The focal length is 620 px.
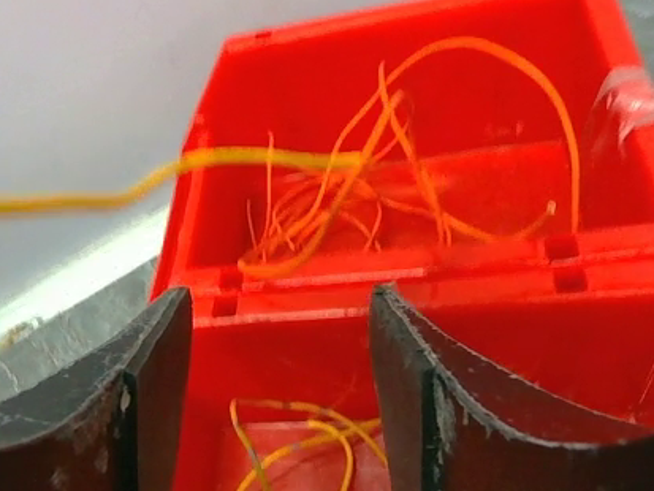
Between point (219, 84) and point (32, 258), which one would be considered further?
point (32, 258)

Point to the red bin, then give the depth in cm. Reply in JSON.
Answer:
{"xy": [290, 86], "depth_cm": 25.0}

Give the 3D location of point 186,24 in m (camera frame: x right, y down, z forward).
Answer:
(-0.071, -0.112, 0.306)

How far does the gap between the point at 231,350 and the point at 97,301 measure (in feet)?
0.415

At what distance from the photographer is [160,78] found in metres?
0.318

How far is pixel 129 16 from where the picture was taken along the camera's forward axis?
11.36 inches

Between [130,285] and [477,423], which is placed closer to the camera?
[477,423]

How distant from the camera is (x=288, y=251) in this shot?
0.266 meters

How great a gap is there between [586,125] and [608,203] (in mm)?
30

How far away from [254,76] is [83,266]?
165 mm

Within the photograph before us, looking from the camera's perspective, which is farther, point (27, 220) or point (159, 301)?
point (27, 220)

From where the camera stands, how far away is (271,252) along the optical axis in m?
0.267

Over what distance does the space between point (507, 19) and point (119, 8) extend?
17.6cm

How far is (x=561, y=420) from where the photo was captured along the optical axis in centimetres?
7.5

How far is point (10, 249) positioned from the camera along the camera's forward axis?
339 millimetres

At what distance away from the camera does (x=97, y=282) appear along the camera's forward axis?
0.972ft

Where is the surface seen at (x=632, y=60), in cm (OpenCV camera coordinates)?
(9.2, -5.6, 19.0)

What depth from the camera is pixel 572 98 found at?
0.227m
